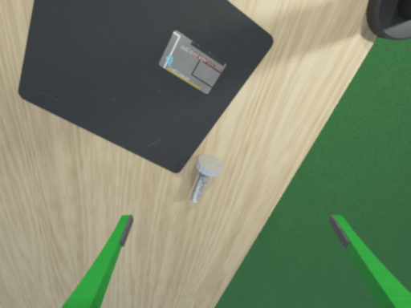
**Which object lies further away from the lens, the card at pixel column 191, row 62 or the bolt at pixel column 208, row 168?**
The bolt.

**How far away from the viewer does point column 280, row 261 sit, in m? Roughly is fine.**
Its depth is about 1.65 m.

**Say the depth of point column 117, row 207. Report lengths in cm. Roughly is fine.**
About 50 cm from the camera.

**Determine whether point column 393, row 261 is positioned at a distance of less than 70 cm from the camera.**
no

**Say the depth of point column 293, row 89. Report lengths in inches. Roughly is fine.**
The depth is 14 in.

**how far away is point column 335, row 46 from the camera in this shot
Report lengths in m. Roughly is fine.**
It's about 0.32 m away.

